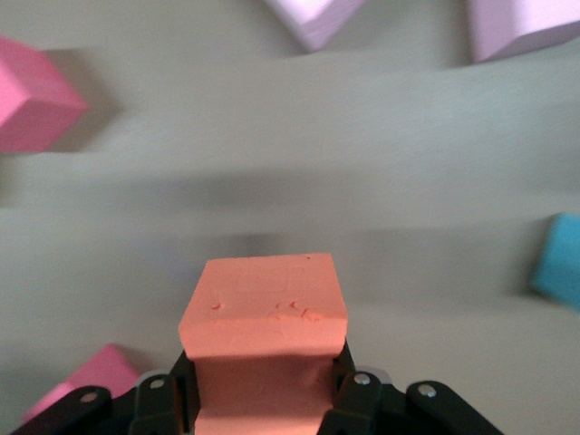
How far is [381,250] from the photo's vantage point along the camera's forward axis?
0.28 meters

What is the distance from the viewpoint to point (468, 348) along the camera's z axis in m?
0.29

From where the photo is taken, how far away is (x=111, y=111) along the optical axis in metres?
0.29

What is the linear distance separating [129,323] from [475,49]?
1.197ft

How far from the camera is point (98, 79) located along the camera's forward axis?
0.28 metres

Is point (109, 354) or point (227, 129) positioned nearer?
point (227, 129)

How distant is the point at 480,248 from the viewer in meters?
0.27

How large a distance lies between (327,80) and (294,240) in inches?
5.02

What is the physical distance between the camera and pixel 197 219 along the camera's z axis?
0.30 metres

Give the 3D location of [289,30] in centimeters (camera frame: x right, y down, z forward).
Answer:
(-0.2, -14.0, 25.9)

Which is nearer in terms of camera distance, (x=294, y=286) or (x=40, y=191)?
(x=294, y=286)

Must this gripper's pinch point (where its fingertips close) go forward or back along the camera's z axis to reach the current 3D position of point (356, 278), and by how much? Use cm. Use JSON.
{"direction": "forward", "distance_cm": 12.6}

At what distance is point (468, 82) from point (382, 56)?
0.212 ft

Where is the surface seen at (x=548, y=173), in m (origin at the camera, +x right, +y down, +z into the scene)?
(0.190, -0.034, 0.256)

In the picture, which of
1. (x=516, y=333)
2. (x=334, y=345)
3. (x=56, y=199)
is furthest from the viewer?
(x=56, y=199)

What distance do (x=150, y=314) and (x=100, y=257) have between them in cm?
6.9

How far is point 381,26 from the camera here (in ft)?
0.82

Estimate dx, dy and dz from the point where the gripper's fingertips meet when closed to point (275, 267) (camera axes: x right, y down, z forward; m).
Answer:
(0.003, -0.037, 0.000)

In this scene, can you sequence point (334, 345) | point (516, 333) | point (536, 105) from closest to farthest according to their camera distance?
point (334, 345)
point (536, 105)
point (516, 333)

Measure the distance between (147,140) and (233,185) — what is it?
8.1cm

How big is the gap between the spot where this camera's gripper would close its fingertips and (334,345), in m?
0.05

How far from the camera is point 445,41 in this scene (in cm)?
24.8

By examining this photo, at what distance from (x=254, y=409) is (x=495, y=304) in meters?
0.23

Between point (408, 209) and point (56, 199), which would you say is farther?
point (56, 199)

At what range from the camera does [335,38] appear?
256mm

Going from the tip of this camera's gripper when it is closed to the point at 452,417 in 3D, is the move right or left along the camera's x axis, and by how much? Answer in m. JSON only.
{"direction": "right", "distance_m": 0.054}

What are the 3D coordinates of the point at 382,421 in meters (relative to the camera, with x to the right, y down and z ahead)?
(0.027, 0.060, 0.103)
